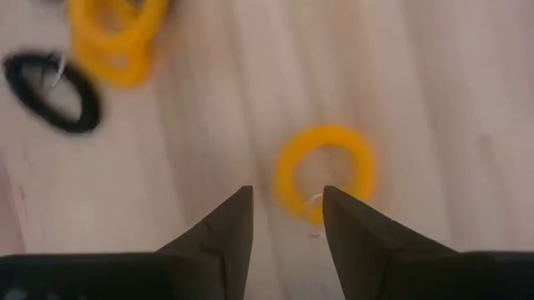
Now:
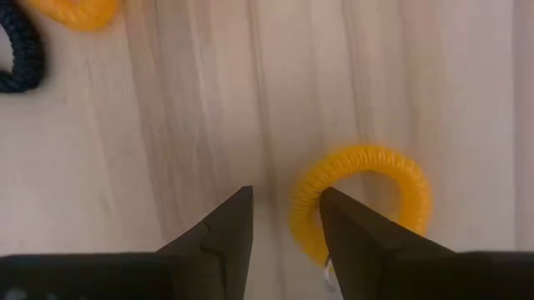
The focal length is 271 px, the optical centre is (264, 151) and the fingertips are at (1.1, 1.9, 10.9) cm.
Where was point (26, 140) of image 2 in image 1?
[86, 166]
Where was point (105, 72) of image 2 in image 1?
[140, 116]
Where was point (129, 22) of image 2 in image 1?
[156, 82]
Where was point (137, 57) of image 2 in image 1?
[162, 104]
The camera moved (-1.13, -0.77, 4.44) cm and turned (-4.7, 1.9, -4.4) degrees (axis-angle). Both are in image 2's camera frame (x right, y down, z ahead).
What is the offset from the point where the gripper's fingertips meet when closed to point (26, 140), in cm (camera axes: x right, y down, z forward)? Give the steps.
In image 1: (86, 166)
Lens distortion: small
Corrected for the turn = (86, 166) rotated by (4.7, -1.9, 4.4) degrees = (73, 129)
Shift in x = 73 − 26 = 47 px
Pixels from centre = 73 − 264 = -191 px
Depth = (focal length × move right − pixels from centre × move ahead) / shift = (271 × (-1.13) − (-191) × 4.44) / 47 = (-306.23 − (-848.04)) / 47 = 541.81 / 47 = 11.5 cm
Right of the camera = (x − centre x) × depth / focal length = (26 − 264) × 11.5 / 271 = -10.1 cm
Down from the camera = (y − centre y) × depth / focal length = (140 − 151) × 11.5 / 271 = -0.5 cm
From the fingertips = (right, down, depth) − fingertips = (-10.1, -0.5, 11.5) − (1.1, 1.9, 10.9) = (-11.2, -2.4, 0.6) cm
Would the fingertips close on that exact spot? no
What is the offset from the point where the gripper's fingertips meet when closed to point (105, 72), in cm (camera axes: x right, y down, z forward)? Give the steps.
In image 1: (140, 116)
Lens distortion: small
Corrected for the turn = (140, 116) rotated by (4.7, -1.9, 4.4) degrees = (131, 82)
Shift in x = 131 − 105 = 26 px
Pixels from centre = 131 − 264 = -133 px
Depth = (focal length × move right − pixels from centre × move ahead) / shift = (271 × (-1.13) − (-133) × 4.44) / 26 = (-306.23 − (-590.52)) / 26 = 284.29 / 26 = 10.9 cm
Right of the camera = (x − centre x) × depth / focal length = (105 − 264) × 10.9 / 271 = -6.4 cm
Down from the camera = (y − centre y) × depth / focal length = (72 − 151) × 10.9 / 271 = -3.2 cm
From the fingertips = (right, down, depth) − fingertips = (-6.4, -3.2, 10.9) − (1.1, 1.9, 10.9) = (-7.5, -5.1, 0.0) cm
Would the fingertips close on that exact spot? no
